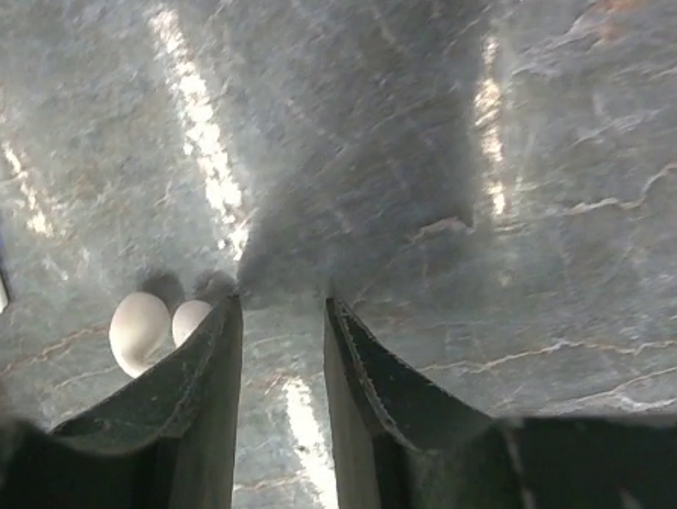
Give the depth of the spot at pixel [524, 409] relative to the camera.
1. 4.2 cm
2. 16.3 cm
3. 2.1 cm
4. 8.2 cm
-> 2
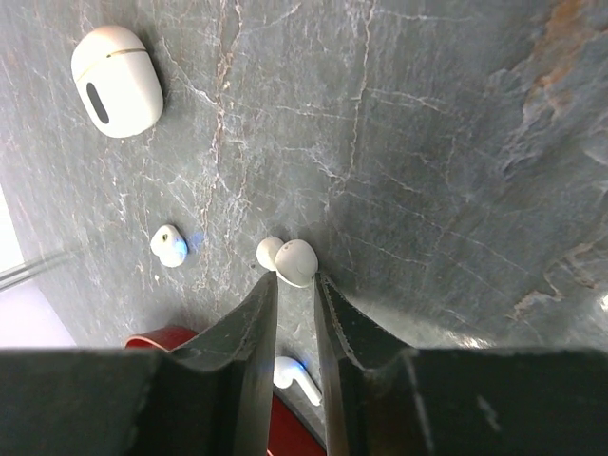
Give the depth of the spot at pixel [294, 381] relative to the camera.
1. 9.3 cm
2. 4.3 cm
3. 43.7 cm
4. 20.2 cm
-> 4
